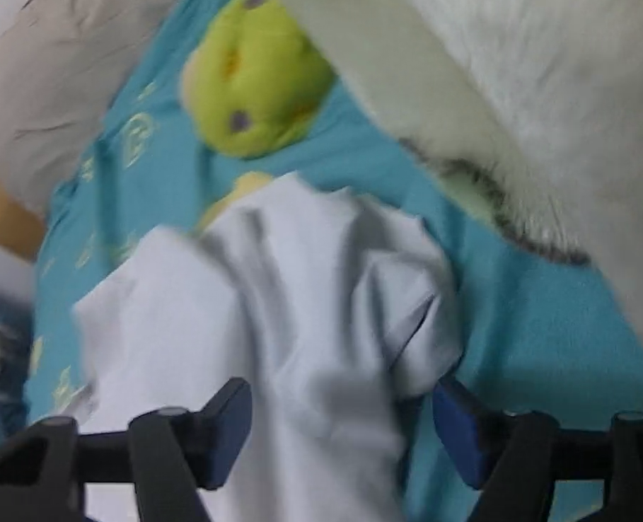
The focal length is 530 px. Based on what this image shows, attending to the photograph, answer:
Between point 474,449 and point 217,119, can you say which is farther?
point 217,119

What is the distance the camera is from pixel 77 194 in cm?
81.1

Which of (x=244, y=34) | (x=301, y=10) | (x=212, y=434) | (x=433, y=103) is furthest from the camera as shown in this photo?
(x=244, y=34)

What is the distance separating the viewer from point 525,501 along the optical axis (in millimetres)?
64

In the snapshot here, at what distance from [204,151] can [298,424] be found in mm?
320

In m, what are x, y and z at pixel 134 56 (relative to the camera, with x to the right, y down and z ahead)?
(-0.315, -0.342, 0.795)

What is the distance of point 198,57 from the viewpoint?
35.0cm

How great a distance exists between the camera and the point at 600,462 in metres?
0.080

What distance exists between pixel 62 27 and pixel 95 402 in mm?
726

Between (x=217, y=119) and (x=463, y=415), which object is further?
(x=217, y=119)

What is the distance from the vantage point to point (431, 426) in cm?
17.9

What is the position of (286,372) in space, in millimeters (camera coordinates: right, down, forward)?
(-14, 44, 205)

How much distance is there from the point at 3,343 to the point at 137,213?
71.5 cm

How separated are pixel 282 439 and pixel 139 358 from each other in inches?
6.79

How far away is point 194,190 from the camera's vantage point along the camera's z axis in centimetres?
42.6

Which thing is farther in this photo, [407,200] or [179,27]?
[179,27]

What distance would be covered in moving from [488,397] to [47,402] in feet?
1.848

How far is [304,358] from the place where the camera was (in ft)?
0.655

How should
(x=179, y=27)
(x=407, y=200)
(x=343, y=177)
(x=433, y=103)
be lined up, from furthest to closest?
(x=179, y=27)
(x=343, y=177)
(x=407, y=200)
(x=433, y=103)

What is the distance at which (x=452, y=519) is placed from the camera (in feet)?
0.514

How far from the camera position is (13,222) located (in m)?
0.971

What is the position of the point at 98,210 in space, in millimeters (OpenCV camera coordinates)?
(-302, -69, 665)

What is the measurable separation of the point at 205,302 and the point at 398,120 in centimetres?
16.2
